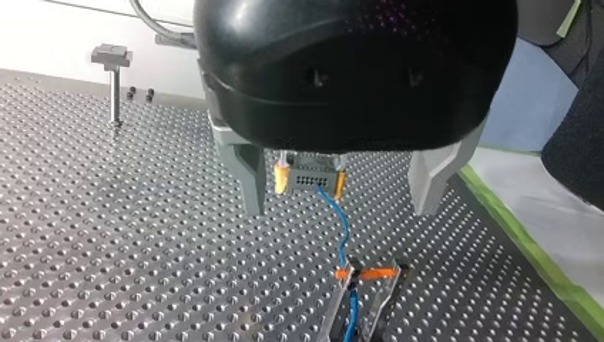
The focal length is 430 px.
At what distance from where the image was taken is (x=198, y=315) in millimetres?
362

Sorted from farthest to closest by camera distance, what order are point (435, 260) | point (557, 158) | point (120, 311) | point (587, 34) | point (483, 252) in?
point (587, 34)
point (557, 158)
point (483, 252)
point (435, 260)
point (120, 311)

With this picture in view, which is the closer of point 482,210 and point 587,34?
point 482,210

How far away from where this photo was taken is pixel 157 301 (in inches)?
14.40

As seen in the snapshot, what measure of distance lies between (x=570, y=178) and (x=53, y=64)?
0.990 m

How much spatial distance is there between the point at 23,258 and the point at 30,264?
0.042ft

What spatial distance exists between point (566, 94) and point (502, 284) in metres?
0.907

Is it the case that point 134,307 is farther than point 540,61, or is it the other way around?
point 540,61

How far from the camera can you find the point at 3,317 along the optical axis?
319 millimetres

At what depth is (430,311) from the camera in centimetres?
42.9

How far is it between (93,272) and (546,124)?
1.093 m

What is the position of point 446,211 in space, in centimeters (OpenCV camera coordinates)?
(19.9, 3.9, 61.8)

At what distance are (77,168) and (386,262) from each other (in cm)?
37.3

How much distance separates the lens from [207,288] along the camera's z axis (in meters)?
0.389

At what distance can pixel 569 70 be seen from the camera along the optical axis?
1224mm

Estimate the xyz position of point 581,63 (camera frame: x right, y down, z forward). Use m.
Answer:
(0.755, -0.333, 1.190)

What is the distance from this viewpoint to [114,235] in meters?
0.423

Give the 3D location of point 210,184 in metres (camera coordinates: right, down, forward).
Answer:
(-0.122, 0.000, 0.544)

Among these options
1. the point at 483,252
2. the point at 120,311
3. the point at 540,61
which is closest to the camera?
the point at 120,311

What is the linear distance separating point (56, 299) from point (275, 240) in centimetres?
21.2

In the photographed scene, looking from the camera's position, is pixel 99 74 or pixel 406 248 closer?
pixel 406 248

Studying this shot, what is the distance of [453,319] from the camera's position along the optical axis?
424 millimetres

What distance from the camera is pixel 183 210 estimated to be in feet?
1.587
